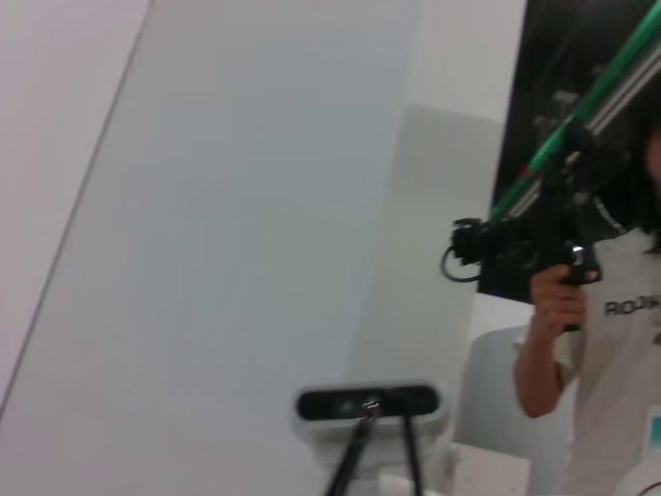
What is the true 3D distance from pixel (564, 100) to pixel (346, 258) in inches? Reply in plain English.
About 205.8 inches apart.
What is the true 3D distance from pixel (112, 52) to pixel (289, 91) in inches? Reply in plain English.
About 9.6 inches apart.
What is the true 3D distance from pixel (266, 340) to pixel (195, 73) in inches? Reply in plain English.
About 15.7 inches apart.
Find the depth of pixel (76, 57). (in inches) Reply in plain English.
I'd say 29.8 inches.
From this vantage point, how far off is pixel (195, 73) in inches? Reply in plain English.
Its depth is about 35.7 inches.
